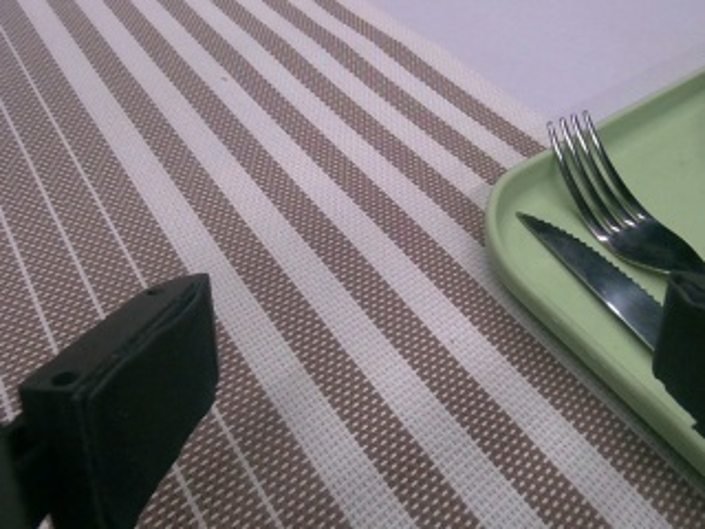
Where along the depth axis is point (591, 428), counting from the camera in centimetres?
Roughly 11.5cm.
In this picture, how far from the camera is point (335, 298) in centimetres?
Roughly 13.8cm.
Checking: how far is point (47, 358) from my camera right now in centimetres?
Roughly 12.7cm.
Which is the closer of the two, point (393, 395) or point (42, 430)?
Point (42, 430).
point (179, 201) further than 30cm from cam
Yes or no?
No.
